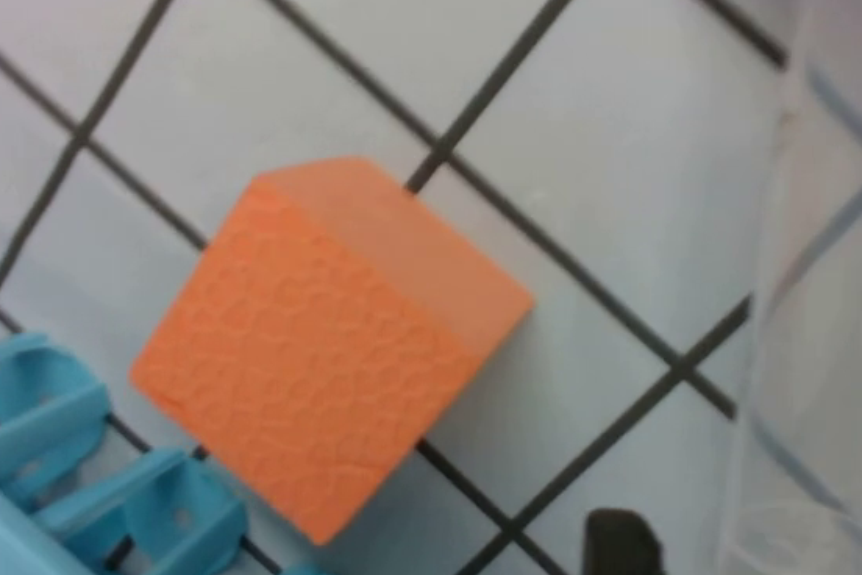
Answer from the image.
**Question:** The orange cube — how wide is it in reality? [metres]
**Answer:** 0.037

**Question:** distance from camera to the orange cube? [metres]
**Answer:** 0.124

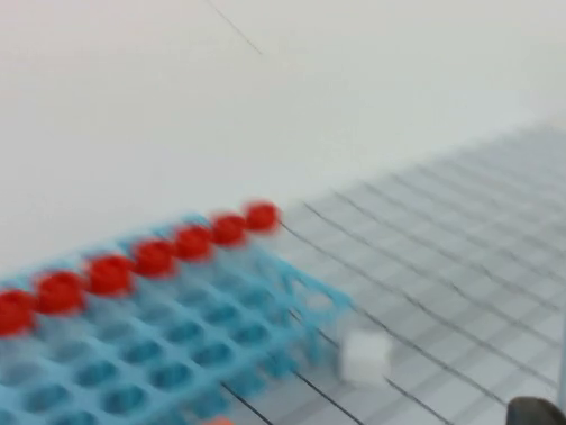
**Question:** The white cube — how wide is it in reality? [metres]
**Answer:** 0.040

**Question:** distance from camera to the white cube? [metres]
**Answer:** 0.516

